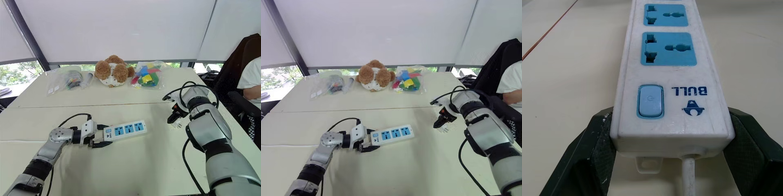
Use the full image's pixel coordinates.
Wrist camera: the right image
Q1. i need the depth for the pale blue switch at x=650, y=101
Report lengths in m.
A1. 0.08 m

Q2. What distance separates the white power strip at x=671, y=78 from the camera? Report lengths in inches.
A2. 3 in

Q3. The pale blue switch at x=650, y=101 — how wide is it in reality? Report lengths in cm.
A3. 1 cm

